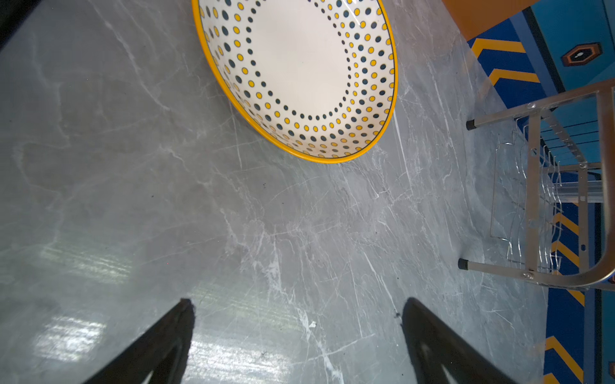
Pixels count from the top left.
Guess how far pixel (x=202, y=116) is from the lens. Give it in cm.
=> 17.1 cm.
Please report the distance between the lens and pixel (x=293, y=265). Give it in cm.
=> 20.4 cm.
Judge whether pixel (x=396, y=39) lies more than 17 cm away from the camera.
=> Yes.
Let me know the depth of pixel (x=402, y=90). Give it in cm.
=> 29.9 cm.
